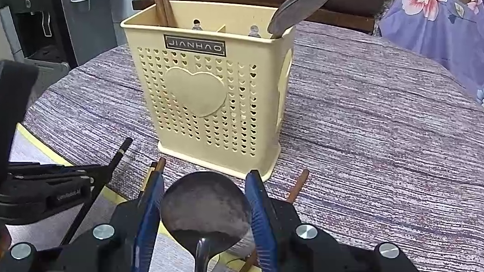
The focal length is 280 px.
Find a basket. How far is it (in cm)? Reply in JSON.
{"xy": [215, 85], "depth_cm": 22.4}
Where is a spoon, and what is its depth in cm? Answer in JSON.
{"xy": [301, 4], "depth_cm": 15.1}
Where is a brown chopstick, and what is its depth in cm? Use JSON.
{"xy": [299, 184], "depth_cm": 26.2}
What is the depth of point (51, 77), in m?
1.01
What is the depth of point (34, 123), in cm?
38.7
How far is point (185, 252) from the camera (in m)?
0.22
